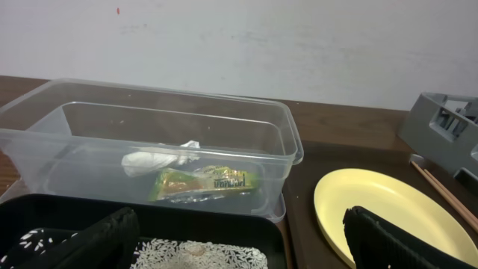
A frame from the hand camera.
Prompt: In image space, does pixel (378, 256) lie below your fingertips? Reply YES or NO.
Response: YES.

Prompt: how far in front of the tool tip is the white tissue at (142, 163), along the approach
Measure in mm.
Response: Roughly 141mm ahead of the tips.

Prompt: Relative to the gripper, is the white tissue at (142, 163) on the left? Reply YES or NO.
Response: YES

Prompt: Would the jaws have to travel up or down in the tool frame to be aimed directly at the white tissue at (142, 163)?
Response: Shift down.

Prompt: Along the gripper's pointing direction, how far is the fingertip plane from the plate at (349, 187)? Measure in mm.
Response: Still 217mm.

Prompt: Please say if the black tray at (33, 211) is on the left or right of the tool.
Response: Left, as far as I can tell.

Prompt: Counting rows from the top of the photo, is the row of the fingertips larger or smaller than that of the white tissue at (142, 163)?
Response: The row number is larger for the fingertips.

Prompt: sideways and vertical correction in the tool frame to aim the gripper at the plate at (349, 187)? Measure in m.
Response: Aligning the claw with the plate at (349, 187) in the end effector's frame takes 0.161m to the right and 0.156m down.

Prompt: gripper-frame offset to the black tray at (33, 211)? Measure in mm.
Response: Move the gripper 205mm to the left, 102mm down and 109mm forward.

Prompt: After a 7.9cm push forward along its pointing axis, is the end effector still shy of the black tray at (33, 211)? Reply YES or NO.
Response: YES

